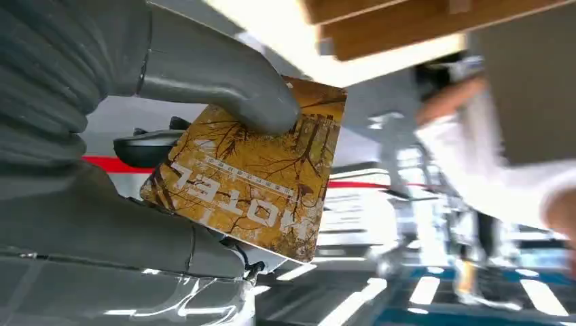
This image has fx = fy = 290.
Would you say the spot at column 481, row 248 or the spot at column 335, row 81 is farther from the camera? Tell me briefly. I'd go with the spot at column 481, row 248.
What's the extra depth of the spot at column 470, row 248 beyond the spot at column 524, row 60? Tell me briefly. It's 46.5 in farther away.
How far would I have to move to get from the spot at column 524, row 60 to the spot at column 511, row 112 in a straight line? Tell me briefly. It's about 2.5 in.
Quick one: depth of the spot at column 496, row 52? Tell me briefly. Estimated at 12.8 in.
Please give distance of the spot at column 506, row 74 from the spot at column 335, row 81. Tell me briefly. It's about 13.5 in.
